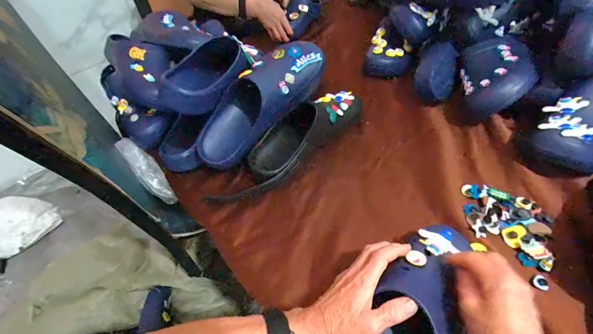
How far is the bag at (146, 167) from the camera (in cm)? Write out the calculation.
Edges: (123, 137), (171, 204)
Actual size ≈ 17.9 cm
Size in pixels = √((171 - 123)² + (204 - 137)²) = 82 px
Focal length ≈ 280 px
Distance = focal length × actual size / size in pixels = 280 × 17.9 / 82 = 61.1 cm
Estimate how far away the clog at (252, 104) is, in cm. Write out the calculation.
Edges: (199, 157), (319, 47)
Actual size ≈ 31.0 cm
Size in pixels = √((319 - 199)² + (157 - 47)²) = 163 px
Distance = focal length × actual size / size in pixels = 280 × 31.0 / 163 = 53.3 cm
